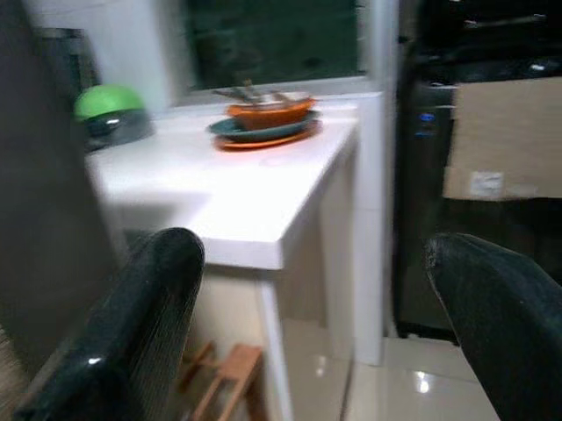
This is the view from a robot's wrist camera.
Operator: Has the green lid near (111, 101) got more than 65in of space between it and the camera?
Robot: no
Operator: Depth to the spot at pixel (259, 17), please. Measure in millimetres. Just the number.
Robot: 870
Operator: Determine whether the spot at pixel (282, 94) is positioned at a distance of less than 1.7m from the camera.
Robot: yes
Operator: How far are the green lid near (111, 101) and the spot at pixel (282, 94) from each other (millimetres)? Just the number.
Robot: 392
